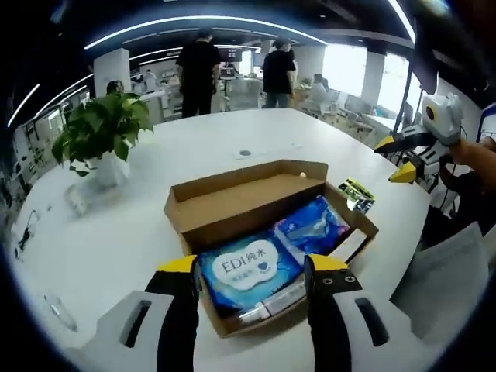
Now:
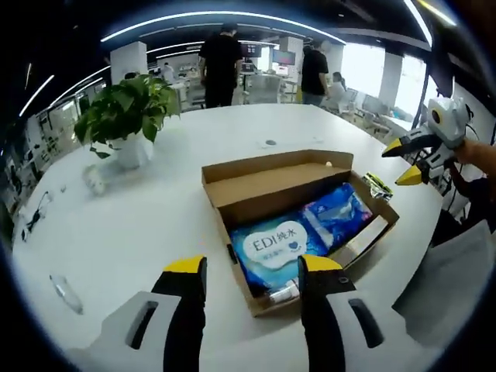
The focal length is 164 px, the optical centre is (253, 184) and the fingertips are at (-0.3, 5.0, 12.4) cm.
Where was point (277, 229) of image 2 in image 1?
[247, 250]
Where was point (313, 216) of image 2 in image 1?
[283, 235]
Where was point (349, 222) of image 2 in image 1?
[324, 239]
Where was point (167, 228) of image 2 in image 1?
[142, 248]
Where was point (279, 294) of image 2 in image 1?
[248, 315]
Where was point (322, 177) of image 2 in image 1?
[294, 193]
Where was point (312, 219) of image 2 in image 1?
[283, 238]
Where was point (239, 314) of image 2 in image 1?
[206, 336]
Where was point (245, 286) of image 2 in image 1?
[212, 309]
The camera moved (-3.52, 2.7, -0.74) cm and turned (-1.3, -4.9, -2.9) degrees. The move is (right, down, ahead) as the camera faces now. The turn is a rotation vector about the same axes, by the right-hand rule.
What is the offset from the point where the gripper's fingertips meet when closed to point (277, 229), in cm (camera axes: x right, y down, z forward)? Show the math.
Same point in image 1: (247, 250)
Lens distortion: too large to triangulate
Depth ≈ 27.0 cm
Right of the camera ≈ 4.2 cm
Down from the camera ≈ 7.7 cm
Offset = (right, down, depth) - fingertips = (4.2, 7.7, 27.0) - (-0.3, 5.0, 12.4) = (4.5, 2.7, 14.6) cm
If I closed now, would that point be between the fingertips? no
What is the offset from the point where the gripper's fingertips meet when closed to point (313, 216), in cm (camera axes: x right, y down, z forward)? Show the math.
Same point in image 1: (283, 235)
Lens distortion: too large to triangulate
Depth ≈ 26.7 cm
Right of the camera ≈ 10.4 cm
Down from the camera ≈ 5.6 cm
Offset = (right, down, depth) - fingertips = (10.4, 5.6, 26.7) - (-0.3, 5.0, 12.4) = (10.7, 0.6, 14.3) cm
If I closed now, would that point be between the fingertips? no
